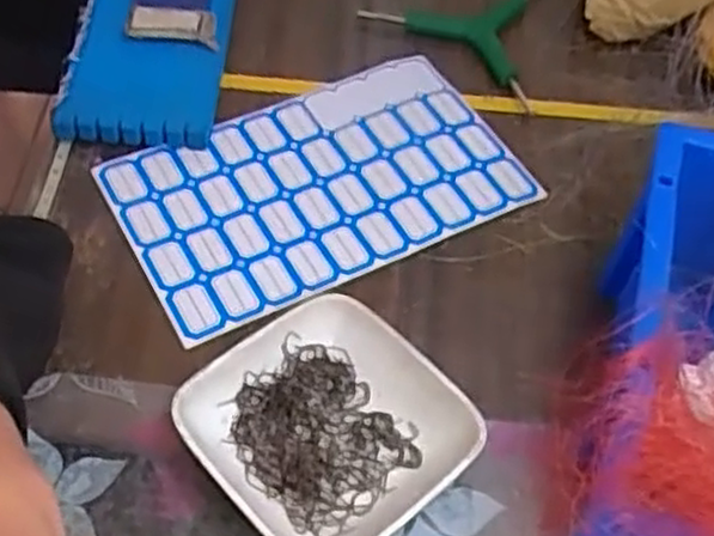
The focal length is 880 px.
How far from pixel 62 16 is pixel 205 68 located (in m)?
0.388

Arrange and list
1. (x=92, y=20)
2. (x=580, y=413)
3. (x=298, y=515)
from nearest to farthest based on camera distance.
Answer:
(x=580, y=413) → (x=298, y=515) → (x=92, y=20)

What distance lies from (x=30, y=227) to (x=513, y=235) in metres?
0.228

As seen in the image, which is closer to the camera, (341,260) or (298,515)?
(298,515)

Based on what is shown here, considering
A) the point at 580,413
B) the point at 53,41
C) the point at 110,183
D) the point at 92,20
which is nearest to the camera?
the point at 580,413

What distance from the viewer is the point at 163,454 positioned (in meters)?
0.354

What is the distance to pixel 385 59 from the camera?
1.681ft

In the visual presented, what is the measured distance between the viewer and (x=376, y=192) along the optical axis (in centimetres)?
45.1

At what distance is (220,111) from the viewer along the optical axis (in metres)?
0.489

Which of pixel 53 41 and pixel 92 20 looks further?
pixel 53 41

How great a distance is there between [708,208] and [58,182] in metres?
0.306

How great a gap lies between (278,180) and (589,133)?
169 mm

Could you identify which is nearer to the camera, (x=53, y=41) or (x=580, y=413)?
(x=580, y=413)

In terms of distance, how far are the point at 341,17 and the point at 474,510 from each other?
317mm

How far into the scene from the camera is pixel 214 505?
0.342 meters

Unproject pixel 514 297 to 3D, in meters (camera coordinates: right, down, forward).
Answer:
(0.075, 0.014, 0.426)

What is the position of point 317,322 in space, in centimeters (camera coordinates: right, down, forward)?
(-1.7, 2.3, 37.7)

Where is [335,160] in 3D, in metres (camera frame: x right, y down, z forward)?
(-0.012, -0.056, 0.462)

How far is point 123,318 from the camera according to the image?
1.298 feet

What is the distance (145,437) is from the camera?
1.175 feet

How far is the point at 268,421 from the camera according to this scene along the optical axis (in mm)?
361

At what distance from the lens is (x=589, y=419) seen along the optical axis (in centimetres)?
29.6

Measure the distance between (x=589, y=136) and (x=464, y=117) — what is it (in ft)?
0.218
